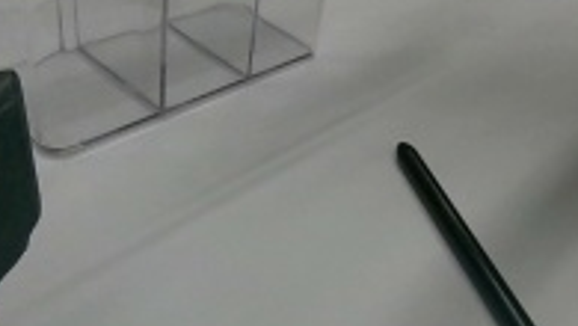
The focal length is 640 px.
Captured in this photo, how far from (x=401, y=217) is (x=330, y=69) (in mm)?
91

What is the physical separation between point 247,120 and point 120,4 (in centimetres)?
6.6

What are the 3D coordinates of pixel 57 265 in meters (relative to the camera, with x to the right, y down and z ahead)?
(-0.061, 0.027, 0.171)

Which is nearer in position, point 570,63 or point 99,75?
point 99,75

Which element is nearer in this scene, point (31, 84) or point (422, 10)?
point (31, 84)

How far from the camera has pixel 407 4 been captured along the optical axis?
33.9 cm

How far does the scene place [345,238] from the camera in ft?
0.632

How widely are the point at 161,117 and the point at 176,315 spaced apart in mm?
86

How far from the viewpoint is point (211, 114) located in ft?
0.770

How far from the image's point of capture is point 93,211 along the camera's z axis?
18.8 centimetres

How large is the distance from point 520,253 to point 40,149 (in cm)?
15.4

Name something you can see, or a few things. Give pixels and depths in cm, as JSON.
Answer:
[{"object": "pen", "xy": [502, 306], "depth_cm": 17.4}]

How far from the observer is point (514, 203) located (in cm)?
21.7

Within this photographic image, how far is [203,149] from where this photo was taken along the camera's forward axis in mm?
217

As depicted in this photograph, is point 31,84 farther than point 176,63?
No

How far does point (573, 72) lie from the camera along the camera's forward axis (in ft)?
0.986

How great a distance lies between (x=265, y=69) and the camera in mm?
256

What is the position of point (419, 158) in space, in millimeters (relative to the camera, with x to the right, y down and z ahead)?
(45, -2, 221)
